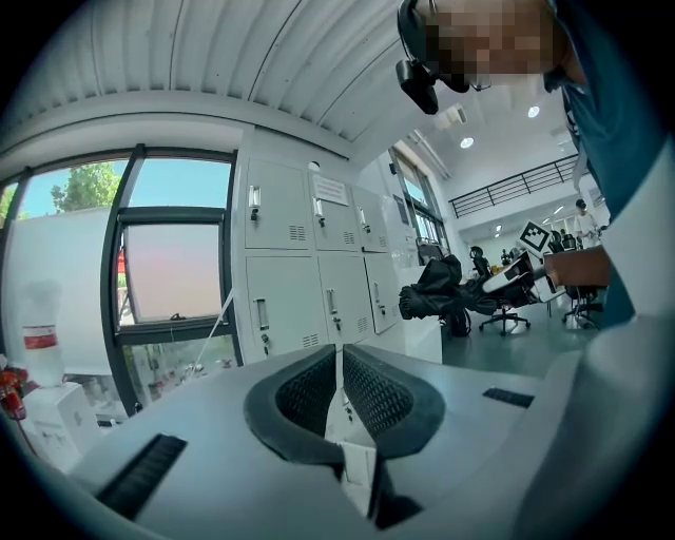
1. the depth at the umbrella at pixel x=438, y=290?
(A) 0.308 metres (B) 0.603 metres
A
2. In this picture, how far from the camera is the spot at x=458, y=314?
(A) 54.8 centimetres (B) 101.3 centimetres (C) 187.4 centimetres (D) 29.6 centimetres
C
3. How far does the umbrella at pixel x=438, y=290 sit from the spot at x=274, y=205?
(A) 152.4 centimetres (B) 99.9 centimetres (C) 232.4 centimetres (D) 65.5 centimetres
D
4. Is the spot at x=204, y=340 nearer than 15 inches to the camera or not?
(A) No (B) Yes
A
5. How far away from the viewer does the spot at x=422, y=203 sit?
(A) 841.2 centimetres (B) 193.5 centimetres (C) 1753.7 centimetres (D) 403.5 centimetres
D
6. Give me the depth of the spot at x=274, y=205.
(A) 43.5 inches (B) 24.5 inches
B
